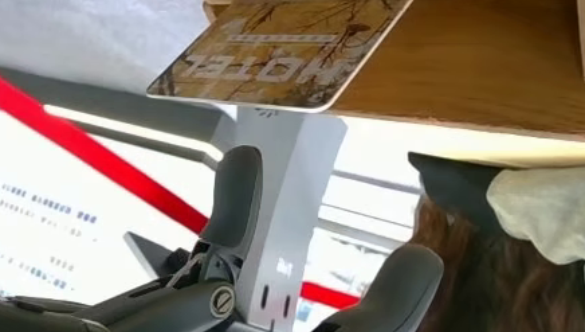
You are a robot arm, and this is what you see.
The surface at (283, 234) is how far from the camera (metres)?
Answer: 1.245 metres or so.
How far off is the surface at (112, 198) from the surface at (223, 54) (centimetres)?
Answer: The distance is about 286.0 centimetres.
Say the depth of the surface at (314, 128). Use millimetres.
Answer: Roughly 1280 millimetres.
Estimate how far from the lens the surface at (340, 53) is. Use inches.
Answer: It's about 4.7 inches away.
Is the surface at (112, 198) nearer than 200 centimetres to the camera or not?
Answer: no
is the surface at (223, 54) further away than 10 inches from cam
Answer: no
